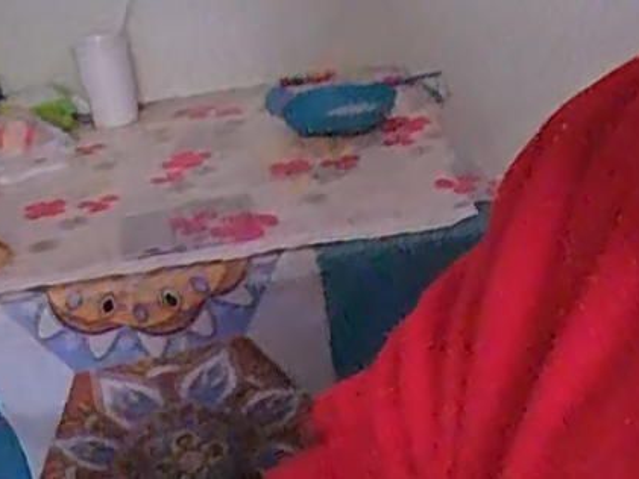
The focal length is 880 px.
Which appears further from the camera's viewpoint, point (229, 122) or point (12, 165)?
point (229, 122)

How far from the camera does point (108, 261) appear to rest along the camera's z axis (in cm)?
83.7

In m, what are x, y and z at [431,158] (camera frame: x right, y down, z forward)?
(0.122, -0.088, 0.955)

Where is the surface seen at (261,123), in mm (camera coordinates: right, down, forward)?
(-75, -151, 1152)

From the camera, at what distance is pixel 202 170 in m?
1.025

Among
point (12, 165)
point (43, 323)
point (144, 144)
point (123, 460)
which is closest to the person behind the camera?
point (43, 323)

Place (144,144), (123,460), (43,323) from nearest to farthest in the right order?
(43,323) < (123,460) < (144,144)

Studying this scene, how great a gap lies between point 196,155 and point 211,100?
0.692 ft

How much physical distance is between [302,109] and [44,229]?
1.174 ft

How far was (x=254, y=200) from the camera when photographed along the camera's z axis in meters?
0.904

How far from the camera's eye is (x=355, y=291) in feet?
2.733

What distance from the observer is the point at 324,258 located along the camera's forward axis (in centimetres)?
81.2

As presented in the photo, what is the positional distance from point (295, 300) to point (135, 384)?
0.560ft

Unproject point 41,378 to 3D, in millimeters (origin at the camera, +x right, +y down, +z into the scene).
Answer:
(-257, 129, 825)

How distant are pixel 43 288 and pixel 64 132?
1.281 feet

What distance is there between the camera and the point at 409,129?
3.464ft

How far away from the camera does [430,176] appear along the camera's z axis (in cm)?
92.1

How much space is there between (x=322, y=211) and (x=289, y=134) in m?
0.246

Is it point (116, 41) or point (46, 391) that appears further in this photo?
point (116, 41)

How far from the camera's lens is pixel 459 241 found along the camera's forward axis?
2.756 feet

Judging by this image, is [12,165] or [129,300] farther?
[12,165]

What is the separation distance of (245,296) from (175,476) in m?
0.231

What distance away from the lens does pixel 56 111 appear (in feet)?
3.842
